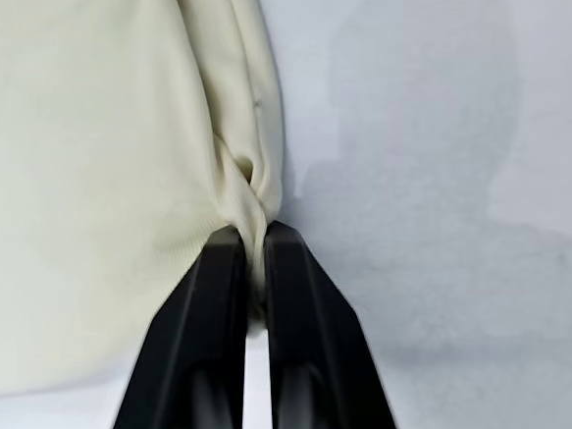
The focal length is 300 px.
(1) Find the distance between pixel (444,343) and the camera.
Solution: It's roughly 8.7 centimetres from the lens.
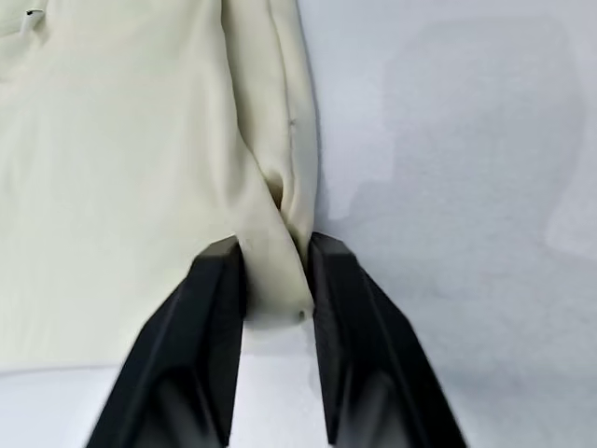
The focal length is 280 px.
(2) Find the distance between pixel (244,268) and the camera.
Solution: It's roughly 8.4 centimetres from the lens.
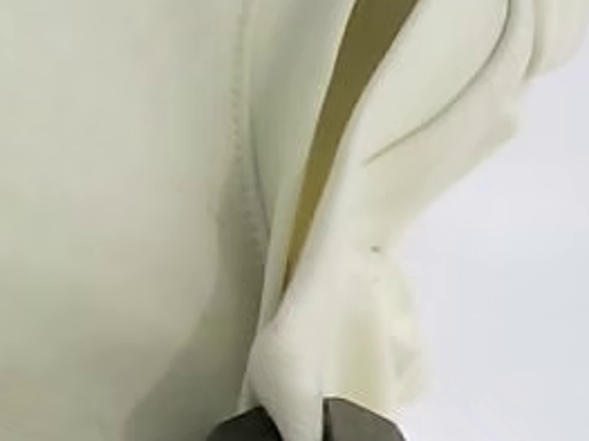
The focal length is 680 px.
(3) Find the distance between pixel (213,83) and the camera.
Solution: It's roughly 11.4 centimetres from the lens.
